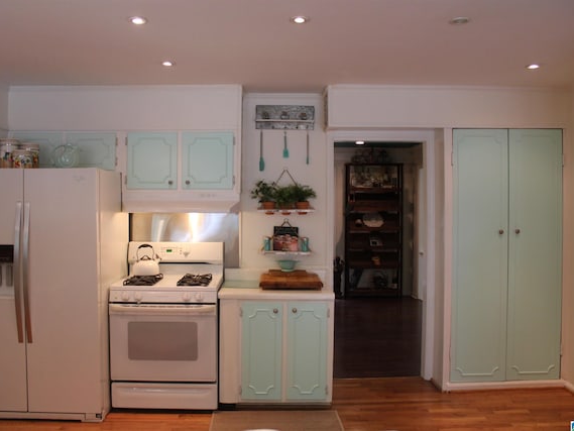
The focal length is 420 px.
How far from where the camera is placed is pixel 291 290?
324cm

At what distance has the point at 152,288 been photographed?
3005 millimetres

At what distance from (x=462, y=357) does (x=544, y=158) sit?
1746mm

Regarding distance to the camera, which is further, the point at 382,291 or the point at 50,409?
the point at 382,291

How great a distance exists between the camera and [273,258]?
12.0ft

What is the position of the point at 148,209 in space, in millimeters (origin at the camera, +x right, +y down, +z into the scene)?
(-1117, -49, 3350)

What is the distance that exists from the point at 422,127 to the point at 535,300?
1.69 metres

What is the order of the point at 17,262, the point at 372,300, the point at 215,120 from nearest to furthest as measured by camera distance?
the point at 17,262
the point at 215,120
the point at 372,300

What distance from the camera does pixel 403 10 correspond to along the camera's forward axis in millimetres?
2049

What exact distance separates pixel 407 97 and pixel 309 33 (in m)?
1.36

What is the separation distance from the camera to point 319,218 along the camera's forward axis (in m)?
3.66

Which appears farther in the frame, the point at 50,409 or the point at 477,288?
the point at 477,288

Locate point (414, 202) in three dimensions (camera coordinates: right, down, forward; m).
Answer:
(2.07, -0.21, 6.91)

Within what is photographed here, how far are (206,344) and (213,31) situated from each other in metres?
2.09

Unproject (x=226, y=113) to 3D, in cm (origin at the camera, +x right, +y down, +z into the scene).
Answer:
(-48, -81, 332)

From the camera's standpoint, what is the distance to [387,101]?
3368 mm

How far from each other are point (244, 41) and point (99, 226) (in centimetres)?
159

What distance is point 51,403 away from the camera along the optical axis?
2.89 meters

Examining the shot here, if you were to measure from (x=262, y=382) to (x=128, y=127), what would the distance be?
2.23 m

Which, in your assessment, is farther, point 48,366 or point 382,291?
point 382,291

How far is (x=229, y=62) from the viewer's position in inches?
109

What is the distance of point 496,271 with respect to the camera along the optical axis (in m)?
3.47

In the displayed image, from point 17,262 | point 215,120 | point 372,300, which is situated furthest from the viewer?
point 372,300
